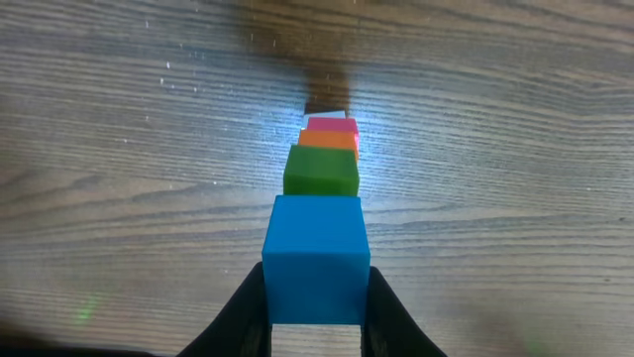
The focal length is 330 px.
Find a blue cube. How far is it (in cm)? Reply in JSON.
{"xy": [315, 252], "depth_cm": 7.8}
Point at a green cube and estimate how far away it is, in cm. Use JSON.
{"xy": [320, 173], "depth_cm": 11.2}
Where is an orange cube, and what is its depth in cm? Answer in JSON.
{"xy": [313, 138], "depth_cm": 14.5}
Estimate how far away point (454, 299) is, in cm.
27.3
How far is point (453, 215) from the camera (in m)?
0.235
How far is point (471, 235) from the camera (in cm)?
24.2
